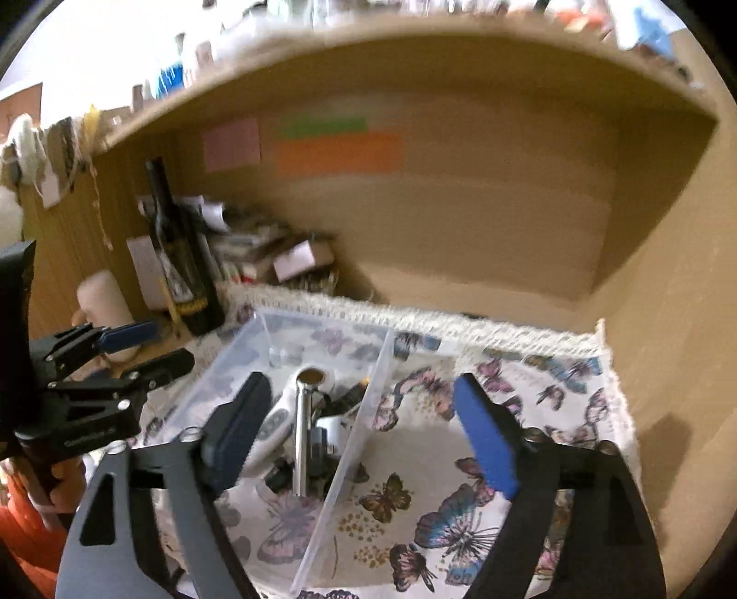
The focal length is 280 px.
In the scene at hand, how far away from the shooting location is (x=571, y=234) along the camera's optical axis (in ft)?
1.03

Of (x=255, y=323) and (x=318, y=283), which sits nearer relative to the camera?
(x=255, y=323)

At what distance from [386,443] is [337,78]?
15.12 inches

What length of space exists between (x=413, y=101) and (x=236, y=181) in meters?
0.34

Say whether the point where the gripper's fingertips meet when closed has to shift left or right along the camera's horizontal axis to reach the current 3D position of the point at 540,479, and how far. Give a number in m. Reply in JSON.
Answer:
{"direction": "right", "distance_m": 0.045}

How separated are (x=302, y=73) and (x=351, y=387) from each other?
13.23 inches

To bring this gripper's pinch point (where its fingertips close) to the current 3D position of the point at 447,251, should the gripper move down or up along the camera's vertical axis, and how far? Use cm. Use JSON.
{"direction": "up", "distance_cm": 11.8}

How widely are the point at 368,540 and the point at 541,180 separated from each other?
444 millimetres

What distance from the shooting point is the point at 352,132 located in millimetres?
351

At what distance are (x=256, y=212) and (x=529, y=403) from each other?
0.52 meters

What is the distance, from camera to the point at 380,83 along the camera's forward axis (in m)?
0.27

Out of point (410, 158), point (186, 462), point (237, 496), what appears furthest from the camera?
point (410, 158)

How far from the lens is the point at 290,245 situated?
41.2 centimetres

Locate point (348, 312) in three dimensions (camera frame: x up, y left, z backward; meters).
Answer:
(-0.008, 0.018, -0.402)

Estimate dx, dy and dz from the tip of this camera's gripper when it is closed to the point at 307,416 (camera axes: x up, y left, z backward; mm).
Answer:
(-62, 50, -111)

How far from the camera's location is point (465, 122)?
29.4cm

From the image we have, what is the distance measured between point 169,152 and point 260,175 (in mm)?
246

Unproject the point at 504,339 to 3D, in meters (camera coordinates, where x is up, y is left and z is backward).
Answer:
(-0.044, -0.191, -0.345)

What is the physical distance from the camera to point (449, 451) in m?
0.24

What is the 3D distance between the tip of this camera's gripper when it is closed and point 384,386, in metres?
0.20

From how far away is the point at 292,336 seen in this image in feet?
1.14

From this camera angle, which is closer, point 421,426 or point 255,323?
point 421,426

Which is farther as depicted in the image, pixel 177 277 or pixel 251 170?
pixel 251 170

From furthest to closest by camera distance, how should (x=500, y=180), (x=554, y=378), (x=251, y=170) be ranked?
(x=251, y=170) → (x=500, y=180) → (x=554, y=378)

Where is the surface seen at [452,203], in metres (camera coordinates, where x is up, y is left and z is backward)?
(0.143, -0.127, -0.365)

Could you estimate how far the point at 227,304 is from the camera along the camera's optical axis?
451 millimetres

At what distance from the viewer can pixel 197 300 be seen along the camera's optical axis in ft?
1.27
